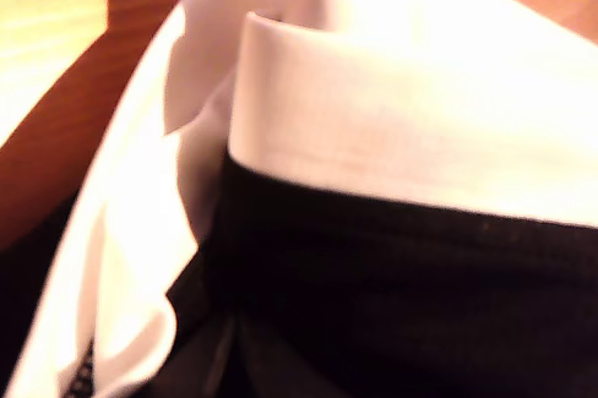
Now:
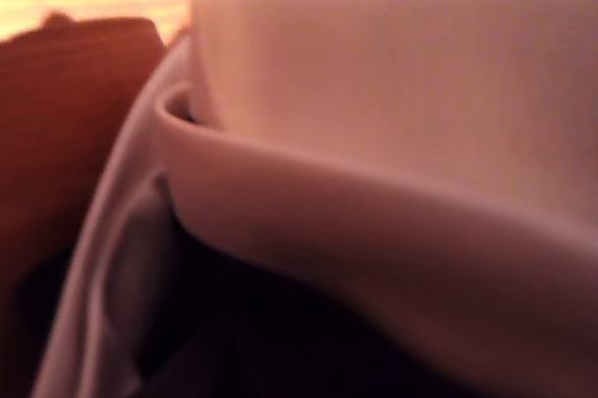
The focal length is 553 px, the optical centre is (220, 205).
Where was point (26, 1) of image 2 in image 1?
out of view
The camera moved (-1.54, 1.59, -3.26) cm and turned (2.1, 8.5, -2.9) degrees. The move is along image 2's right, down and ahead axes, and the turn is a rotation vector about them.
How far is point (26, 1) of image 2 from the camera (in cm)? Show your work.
Match in image 1: out of view, so can't triangulate
Depth ≈ 14.0 cm
